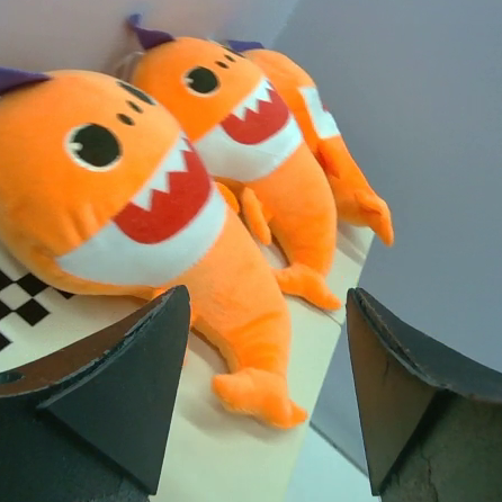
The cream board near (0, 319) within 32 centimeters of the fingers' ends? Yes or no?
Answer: Yes.
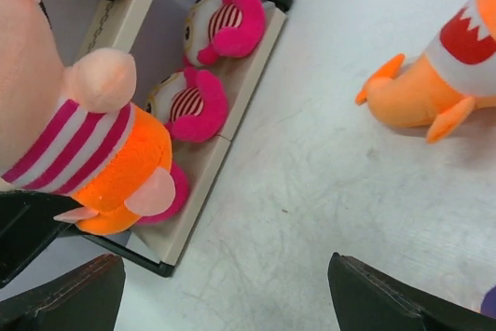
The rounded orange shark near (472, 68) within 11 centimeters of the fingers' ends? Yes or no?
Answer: No.
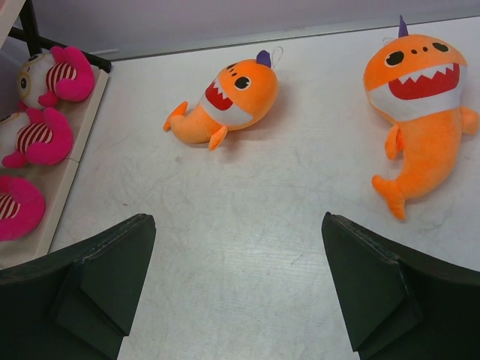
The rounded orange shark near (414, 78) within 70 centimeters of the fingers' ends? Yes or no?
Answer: Yes.
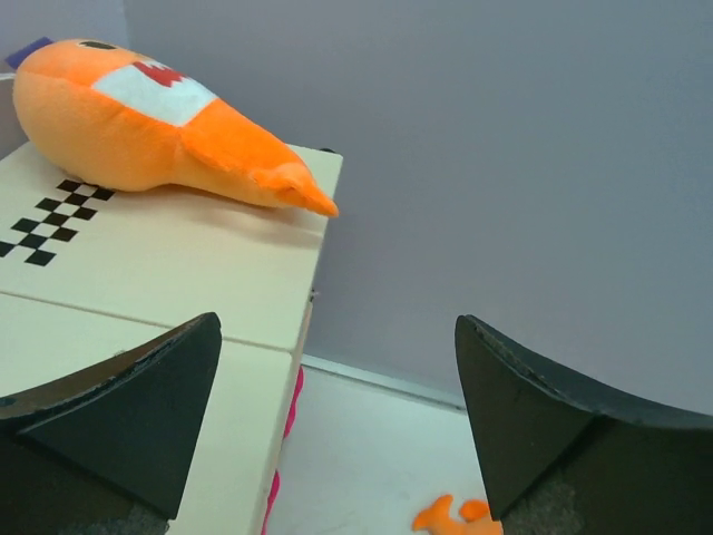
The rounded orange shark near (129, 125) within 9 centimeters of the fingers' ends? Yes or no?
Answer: No.
